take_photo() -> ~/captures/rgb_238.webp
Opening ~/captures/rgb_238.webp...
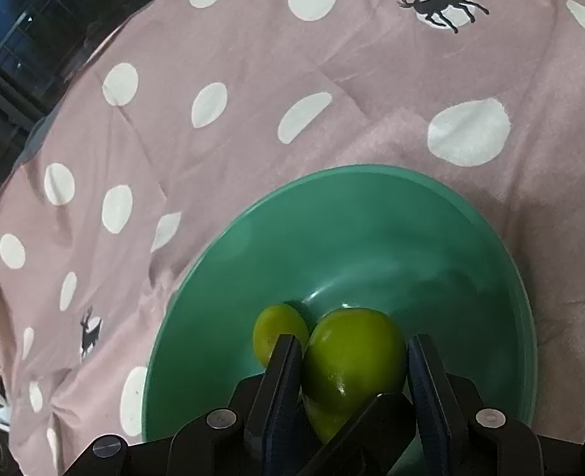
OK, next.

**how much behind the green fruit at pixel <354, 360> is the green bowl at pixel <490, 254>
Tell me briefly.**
2.1 cm.

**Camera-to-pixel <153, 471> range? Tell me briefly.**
Around 6.6 cm.

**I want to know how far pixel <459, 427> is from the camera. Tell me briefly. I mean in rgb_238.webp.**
That's 7.0 cm.

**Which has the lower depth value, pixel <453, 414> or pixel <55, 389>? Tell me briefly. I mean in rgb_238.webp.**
Pixel <453, 414> is closer.

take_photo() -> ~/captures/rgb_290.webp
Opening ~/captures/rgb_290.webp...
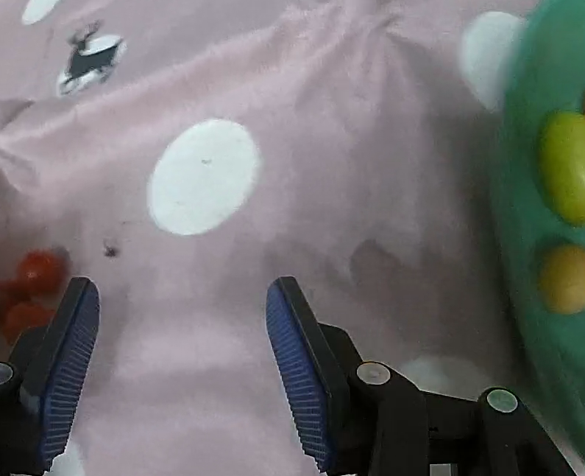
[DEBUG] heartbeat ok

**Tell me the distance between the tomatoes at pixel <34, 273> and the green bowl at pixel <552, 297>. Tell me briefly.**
approx 25.6 cm

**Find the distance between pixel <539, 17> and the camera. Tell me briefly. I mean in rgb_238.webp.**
Depth: 27.6 cm.

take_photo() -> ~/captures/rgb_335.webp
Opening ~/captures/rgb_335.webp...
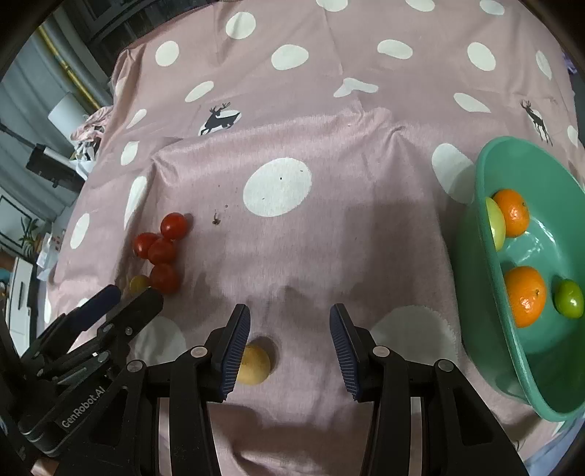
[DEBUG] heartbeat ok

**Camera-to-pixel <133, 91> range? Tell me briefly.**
I'd say 34.9 cm.

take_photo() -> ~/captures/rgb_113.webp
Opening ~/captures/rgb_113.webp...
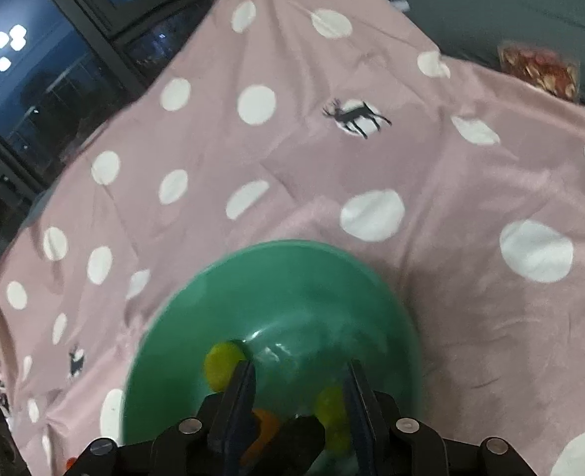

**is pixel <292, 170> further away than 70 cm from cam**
no

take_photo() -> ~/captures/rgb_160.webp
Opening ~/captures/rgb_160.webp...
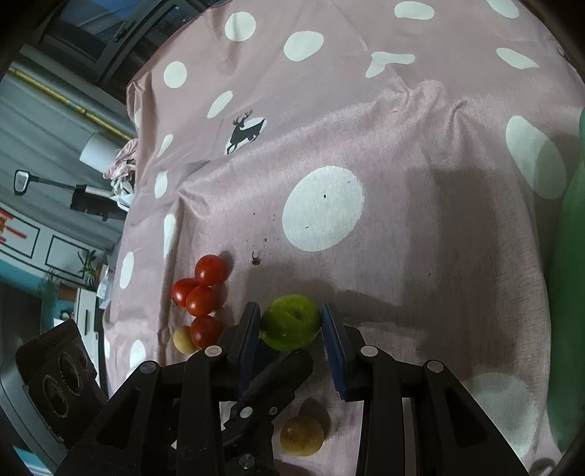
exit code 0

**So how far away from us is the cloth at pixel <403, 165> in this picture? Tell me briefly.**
Roughly 13.2 cm.

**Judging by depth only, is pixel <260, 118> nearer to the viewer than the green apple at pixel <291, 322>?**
no

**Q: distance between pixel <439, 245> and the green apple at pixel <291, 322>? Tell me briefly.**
Just about 9.0 cm.

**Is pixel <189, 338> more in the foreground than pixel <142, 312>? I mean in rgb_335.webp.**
no

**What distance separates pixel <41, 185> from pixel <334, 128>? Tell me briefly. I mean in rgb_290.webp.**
Estimated: 20.2 cm.

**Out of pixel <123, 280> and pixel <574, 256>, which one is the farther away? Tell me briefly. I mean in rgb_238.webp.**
Looks like pixel <123, 280>.

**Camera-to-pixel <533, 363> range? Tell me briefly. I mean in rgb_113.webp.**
The depth is 14.1 cm.

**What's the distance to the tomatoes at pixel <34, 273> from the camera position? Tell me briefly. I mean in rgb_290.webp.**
Maybe 23.0 cm.

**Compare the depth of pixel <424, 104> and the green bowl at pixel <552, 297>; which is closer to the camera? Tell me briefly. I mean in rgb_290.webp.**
The green bowl at pixel <552, 297> sits closer.

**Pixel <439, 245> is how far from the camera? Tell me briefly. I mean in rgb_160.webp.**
10.5 cm, roughly.

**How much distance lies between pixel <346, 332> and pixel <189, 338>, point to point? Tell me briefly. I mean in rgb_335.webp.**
13.4 cm or so.

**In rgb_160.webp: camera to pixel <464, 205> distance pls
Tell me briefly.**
I'd estimate 9.4 cm.

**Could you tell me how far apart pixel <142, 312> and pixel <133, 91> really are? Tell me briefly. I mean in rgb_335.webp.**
approx 58.4 cm

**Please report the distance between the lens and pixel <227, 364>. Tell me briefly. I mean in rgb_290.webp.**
It's about 19.6 cm away.

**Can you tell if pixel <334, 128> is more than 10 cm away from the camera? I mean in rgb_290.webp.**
yes

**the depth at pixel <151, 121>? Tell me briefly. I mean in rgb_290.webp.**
The camera is 26.0 cm from pixel <151, 121>.

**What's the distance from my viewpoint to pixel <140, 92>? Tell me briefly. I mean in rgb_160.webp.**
It's 34.5 cm away.

